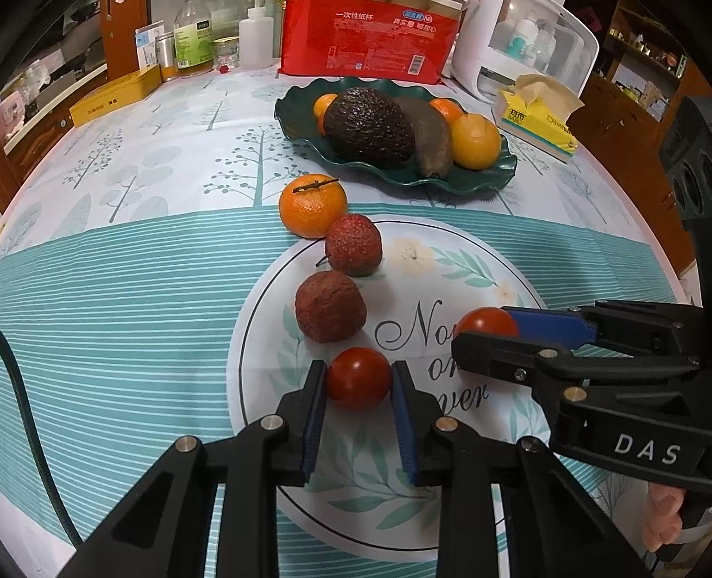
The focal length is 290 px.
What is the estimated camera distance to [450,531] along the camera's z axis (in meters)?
0.040

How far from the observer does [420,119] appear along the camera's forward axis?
0.214 meters

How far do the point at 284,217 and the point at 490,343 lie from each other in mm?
122

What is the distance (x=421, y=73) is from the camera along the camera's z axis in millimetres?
383

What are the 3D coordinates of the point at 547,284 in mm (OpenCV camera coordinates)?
(146, -4, 182)

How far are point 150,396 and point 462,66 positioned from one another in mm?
645

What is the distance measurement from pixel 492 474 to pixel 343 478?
6.9 centimetres

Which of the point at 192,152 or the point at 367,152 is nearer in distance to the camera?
the point at 367,152

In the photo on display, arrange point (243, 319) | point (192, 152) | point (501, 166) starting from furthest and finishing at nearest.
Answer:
point (501, 166)
point (192, 152)
point (243, 319)

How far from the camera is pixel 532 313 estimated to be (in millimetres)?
128

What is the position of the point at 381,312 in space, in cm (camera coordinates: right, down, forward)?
(1.3, 1.2, 15.0)

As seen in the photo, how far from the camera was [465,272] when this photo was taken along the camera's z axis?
0.569ft

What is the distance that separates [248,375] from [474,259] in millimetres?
156

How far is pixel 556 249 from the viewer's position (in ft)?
0.683

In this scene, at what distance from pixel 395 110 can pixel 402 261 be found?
11.7 centimetres

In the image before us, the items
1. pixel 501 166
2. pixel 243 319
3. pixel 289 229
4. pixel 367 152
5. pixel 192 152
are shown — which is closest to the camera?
pixel 243 319

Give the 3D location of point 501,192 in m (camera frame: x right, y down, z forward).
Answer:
(0.139, -0.094, 0.236)

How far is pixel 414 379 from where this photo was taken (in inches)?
5.22

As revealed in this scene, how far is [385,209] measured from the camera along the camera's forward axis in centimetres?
19.3

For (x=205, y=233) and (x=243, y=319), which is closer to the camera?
(x=243, y=319)

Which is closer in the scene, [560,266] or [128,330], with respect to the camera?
[128,330]

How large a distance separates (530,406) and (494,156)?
0.203 meters

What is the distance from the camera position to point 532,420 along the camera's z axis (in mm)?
126
